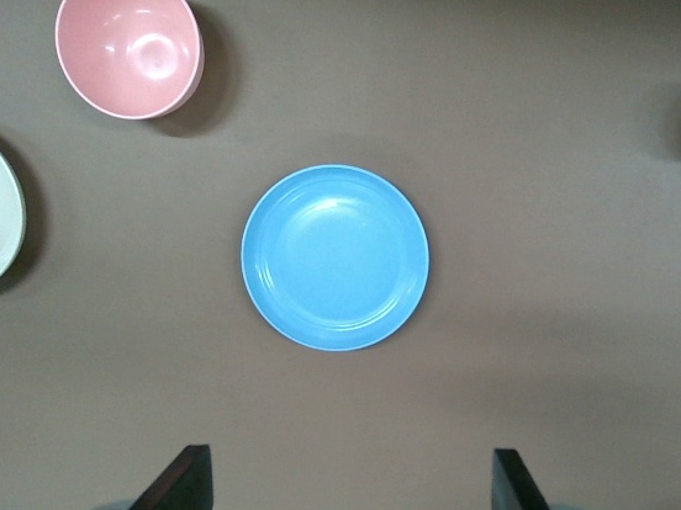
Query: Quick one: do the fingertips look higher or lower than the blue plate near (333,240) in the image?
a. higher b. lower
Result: b
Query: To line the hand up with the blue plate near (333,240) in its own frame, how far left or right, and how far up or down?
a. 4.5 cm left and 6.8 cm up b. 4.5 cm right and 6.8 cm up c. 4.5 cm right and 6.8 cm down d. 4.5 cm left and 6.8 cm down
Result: a
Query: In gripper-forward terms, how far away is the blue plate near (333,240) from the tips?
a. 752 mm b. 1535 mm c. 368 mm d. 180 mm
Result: c
